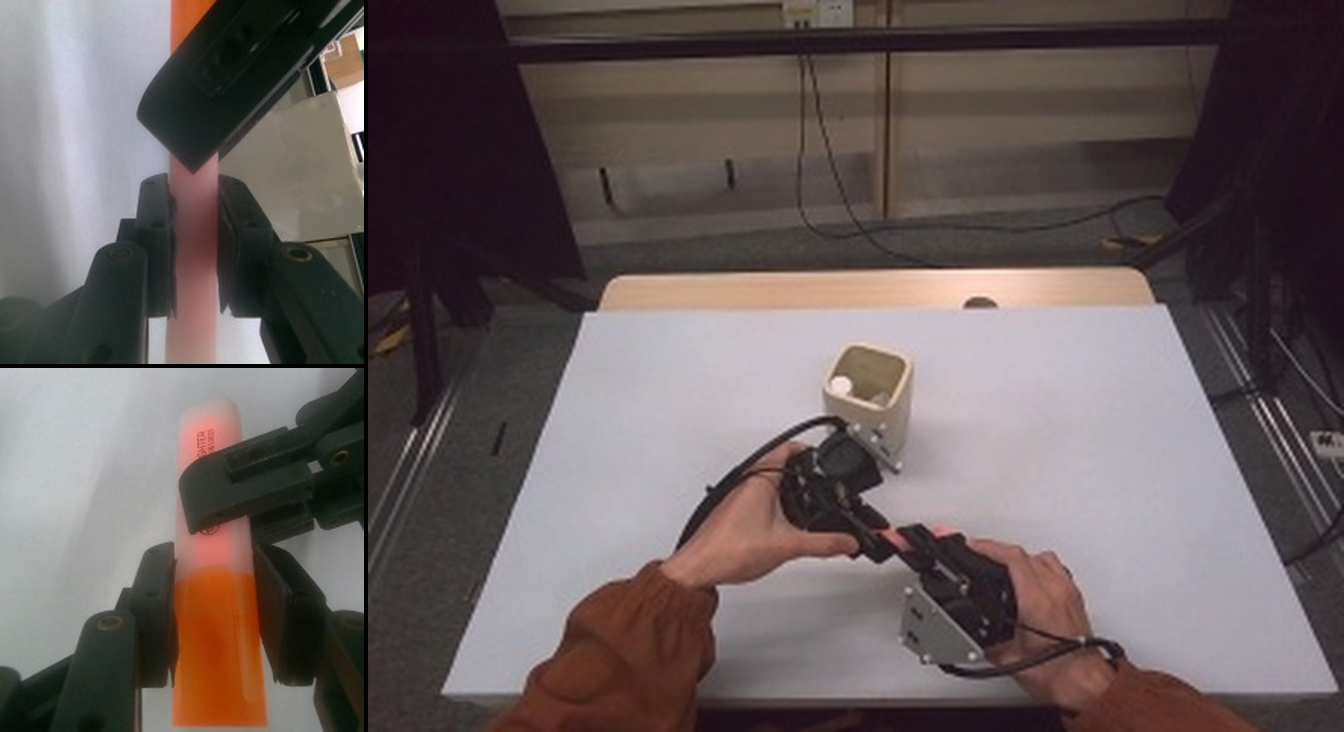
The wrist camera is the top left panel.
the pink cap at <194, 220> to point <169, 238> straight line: 14mm
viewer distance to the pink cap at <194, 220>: 88mm
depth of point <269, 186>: 209mm
